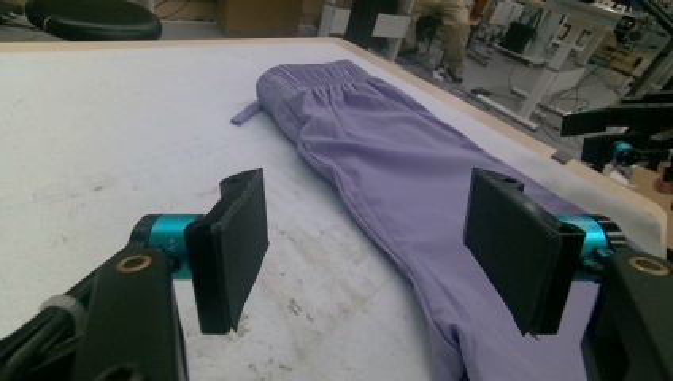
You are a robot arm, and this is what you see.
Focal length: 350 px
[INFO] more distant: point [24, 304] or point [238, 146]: Point [238, 146].
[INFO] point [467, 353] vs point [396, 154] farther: Point [396, 154].
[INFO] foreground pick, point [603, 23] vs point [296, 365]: Point [296, 365].
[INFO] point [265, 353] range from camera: 6.1 in.
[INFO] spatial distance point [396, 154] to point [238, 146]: 5.1 in.
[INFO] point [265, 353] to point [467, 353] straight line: 3.7 in.
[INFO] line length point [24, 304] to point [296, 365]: 4.7 in.
